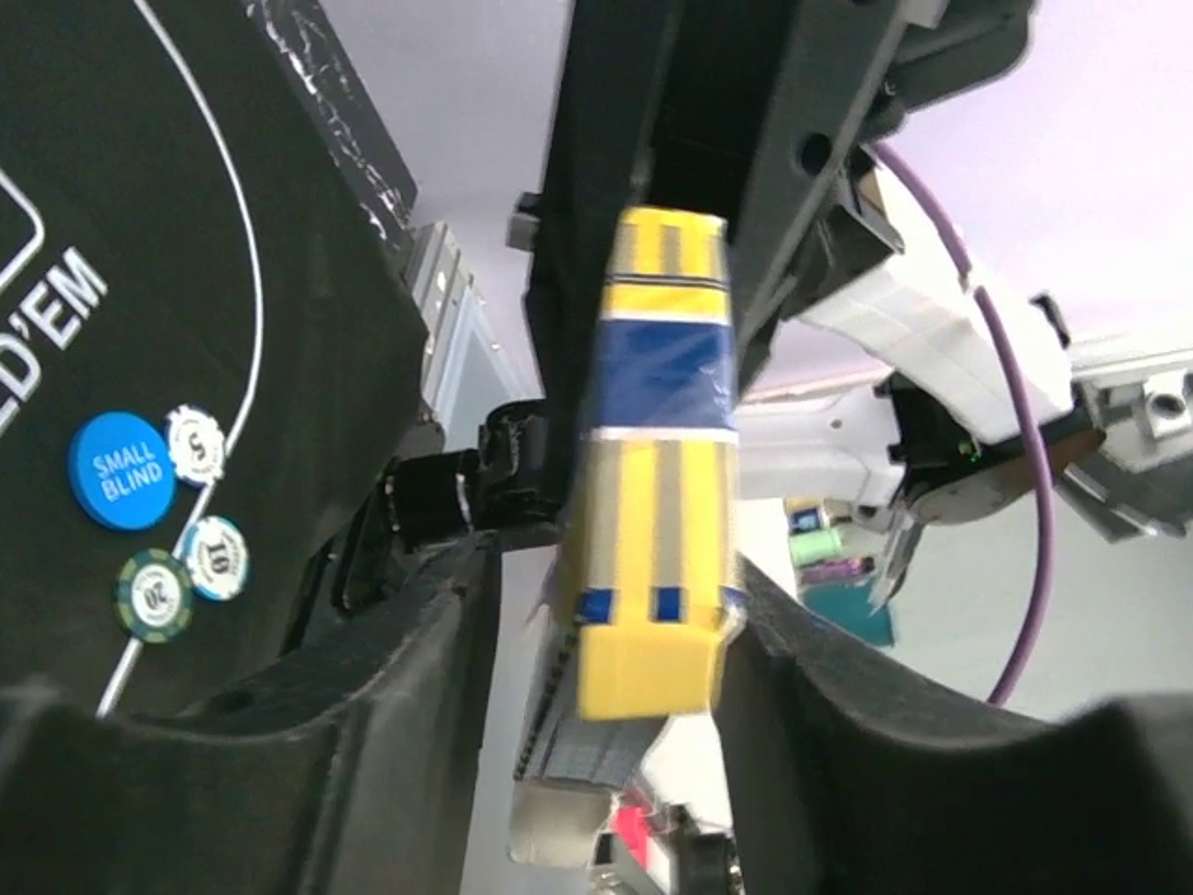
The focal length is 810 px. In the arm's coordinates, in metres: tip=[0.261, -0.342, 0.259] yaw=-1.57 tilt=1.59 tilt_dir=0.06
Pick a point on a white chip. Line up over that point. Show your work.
White chip: at (192, 427)
Going straight down, the gripper lands: left of the image
Error right in the image ~ 0.083 m
Error up in the image ~ 0.184 m
Image right, in the arm's axes = (cos(yaw), sin(yaw)) = (cos(-1.57), sin(-1.57)) = (0.001, -1.000)
Image up, in the arm's axes = (-sin(yaw), cos(yaw)) = (1.000, 0.001)
Move = error right * image right + error up * image up = 0.083 * (0.001, -1.000) + 0.184 * (1.000, 0.001) = (0.184, -0.083) m
Target = tip + move = (0.261, -0.342) + (0.184, -0.083) = (0.445, -0.425) m
Distance to move = sqrt(0.184**2 + (-0.083)**2) = 0.202 m
Lined up already (within 0.02 m)? 0.202 >= 0.02, so no
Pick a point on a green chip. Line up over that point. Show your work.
Green chip: at (155, 597)
Going straight down, the gripper lands: left of the image
Error right in the image ~ 0.106 m
Error up in the image ~ 0.102 m
Image right, in the arm's axes = (cos(yaw), sin(yaw)) = (cos(-1.57), sin(-1.57)) = (0.001, -1.000)
Image up, in the arm's axes = (-sin(yaw), cos(yaw)) = (1.000, 0.001)
Move = error right * image right + error up * image up = 0.106 * (0.001, -1.000) + 0.102 * (1.000, 0.001) = (0.102, -0.106) m
Target = tip + move = (0.261, -0.342) + (0.102, -0.106) = (0.363, -0.448) m
Distance to move = sqrt(0.102**2 + (-0.106)**2) = 0.147 m
Lined up already (within 0.02 m)? 0.147 >= 0.02, so no
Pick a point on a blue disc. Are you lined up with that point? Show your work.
Blue disc: at (122, 474)
Going straight down, the gripper lands: left of the image
Error right in the image ~ 0.063 m
Error up in the image ~ 0.136 m
Image right, in the arm's axes = (cos(yaw), sin(yaw)) = (cos(-1.57), sin(-1.57)) = (0.001, -1.000)
Image up, in the arm's axes = (-sin(yaw), cos(yaw)) = (1.000, 0.001)
Move = error right * image right + error up * image up = 0.063 * (0.001, -1.000) + 0.136 * (1.000, 0.001) = (0.136, -0.063) m
Target = tip + move = (0.261, -0.342) + (0.136, -0.063) = (0.397, -0.405) m
Distance to move = sqrt(0.136**2 + (-0.063)**2) = 0.150 m
Lined up (within 0.02 m)? 0.150 >= 0.02, so no
